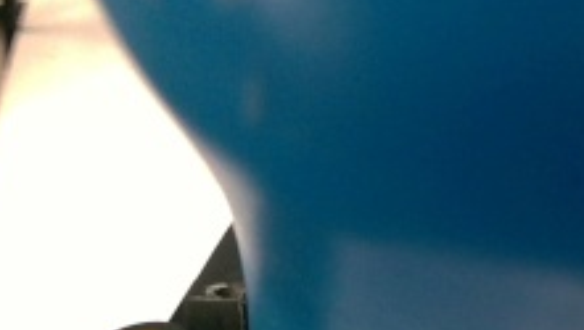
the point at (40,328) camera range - 21.1 cm
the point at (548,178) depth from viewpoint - 4.3 cm
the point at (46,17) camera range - 42.3 cm
